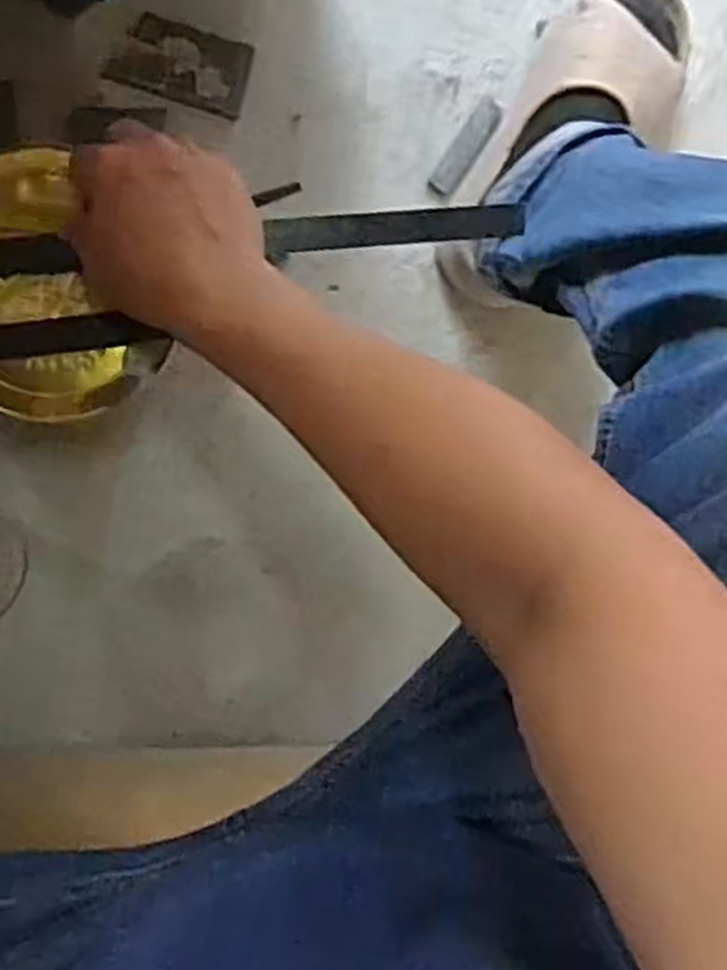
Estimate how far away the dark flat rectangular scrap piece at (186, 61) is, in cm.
75.8
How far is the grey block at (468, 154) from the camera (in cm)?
78.8
